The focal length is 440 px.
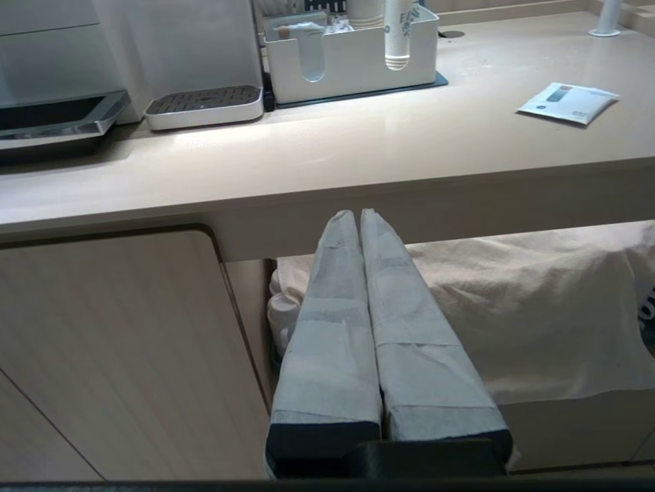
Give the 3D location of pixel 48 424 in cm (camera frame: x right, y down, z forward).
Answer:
(-53.4, 34.2, 82.7)

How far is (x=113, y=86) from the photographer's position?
2.318 ft

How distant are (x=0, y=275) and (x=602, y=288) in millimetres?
979

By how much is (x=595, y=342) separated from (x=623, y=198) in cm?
38.8

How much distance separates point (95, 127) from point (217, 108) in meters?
0.181

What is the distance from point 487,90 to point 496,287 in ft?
1.158

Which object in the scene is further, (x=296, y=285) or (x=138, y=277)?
(x=296, y=285)

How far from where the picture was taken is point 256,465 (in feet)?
3.133

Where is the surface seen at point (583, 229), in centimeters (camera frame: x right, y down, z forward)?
(48.7, -3.1, 85.1)

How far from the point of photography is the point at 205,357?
2.338 feet

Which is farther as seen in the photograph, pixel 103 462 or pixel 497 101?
pixel 103 462

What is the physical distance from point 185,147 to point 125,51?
19.8cm

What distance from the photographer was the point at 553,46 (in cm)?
87.8

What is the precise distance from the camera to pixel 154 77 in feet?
2.436

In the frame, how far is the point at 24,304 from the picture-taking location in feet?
2.044

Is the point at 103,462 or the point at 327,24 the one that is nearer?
the point at 327,24

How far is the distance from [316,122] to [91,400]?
0.626 m

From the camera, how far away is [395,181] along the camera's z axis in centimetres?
53.6

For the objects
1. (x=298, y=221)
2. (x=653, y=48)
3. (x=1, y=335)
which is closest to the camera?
(x=298, y=221)

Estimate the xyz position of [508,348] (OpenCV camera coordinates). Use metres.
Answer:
(0.352, 0.200, 0.864)

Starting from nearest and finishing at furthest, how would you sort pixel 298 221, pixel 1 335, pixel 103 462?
pixel 298 221 < pixel 1 335 < pixel 103 462

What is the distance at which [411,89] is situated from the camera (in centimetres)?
76.6

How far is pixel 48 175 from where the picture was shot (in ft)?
2.070
